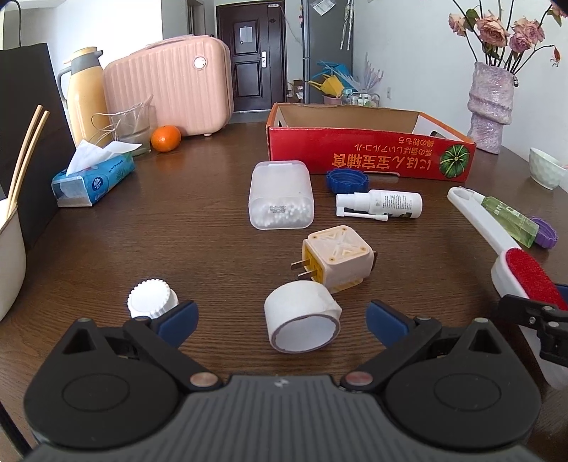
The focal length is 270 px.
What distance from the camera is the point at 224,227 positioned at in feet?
0.911

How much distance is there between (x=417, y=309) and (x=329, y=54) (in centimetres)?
316.9

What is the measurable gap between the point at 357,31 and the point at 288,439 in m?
3.148

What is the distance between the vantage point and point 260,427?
44mm

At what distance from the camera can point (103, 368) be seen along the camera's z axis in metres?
0.054

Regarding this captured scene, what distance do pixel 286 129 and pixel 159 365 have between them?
32.3 cm

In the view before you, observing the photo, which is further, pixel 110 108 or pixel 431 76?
pixel 431 76

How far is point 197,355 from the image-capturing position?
0.529 ft

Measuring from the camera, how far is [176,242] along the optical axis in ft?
0.855

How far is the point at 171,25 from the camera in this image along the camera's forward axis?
2.058 meters

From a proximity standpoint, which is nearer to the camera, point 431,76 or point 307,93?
point 431,76

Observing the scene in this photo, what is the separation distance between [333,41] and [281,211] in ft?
10.177

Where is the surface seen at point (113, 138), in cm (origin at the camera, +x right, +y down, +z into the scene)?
(-40.3, -23.6, 50.8)

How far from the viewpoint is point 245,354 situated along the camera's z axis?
163 millimetres

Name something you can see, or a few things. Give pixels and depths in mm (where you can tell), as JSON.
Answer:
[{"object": "white bottle cap", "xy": [151, 297], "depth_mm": 179}, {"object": "white tape roll", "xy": [302, 316], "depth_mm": 138}, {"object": "beige plug adapter", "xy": [337, 258], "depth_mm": 188}, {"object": "clear cotton-swab box", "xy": [282, 194]}]

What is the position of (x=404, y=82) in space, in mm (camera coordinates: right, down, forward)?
(801, -1019, 1399)

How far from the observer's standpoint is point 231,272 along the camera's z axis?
0.738ft

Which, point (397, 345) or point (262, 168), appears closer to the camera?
point (397, 345)
